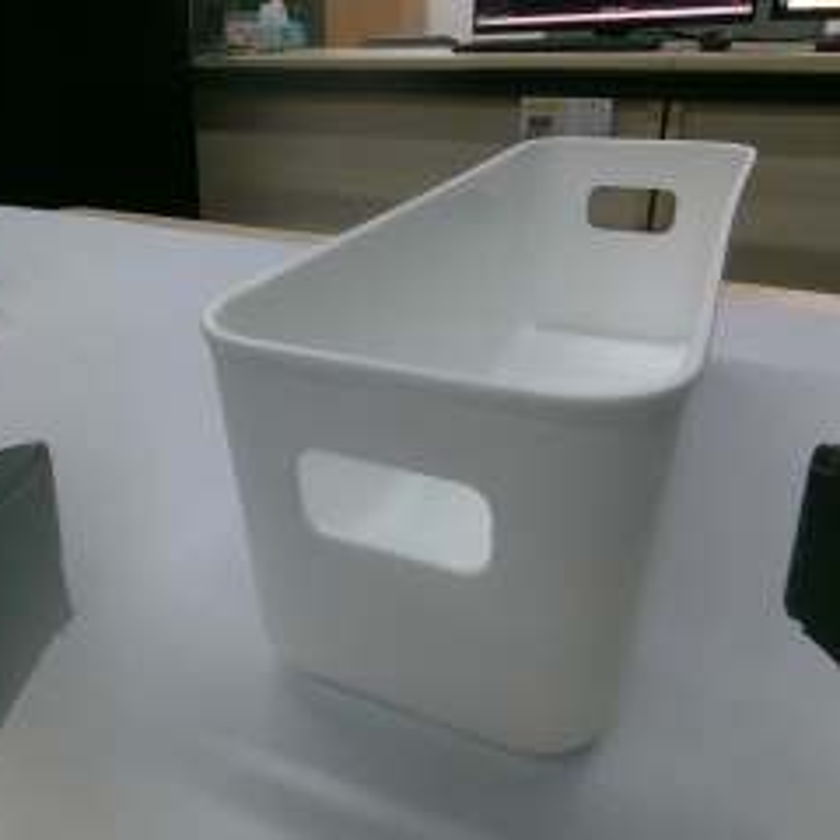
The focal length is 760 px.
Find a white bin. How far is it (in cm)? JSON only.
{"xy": [516, 425], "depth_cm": 12.5}
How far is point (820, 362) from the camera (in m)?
0.352
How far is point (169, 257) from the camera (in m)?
0.536
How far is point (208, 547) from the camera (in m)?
0.247
